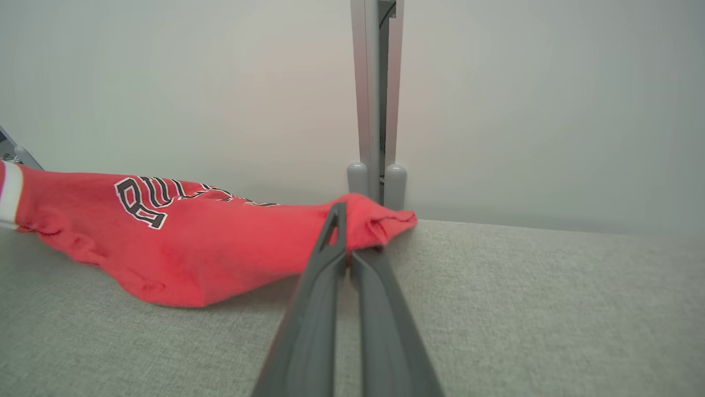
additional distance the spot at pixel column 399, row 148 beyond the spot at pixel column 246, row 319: 26.9 centimeters.
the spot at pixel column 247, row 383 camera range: 13.8 centimeters.
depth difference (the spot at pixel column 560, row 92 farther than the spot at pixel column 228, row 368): 19.0 centimeters.
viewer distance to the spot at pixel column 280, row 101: 42.8 centimeters.
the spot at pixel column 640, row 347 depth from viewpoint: 14.4 centimeters.
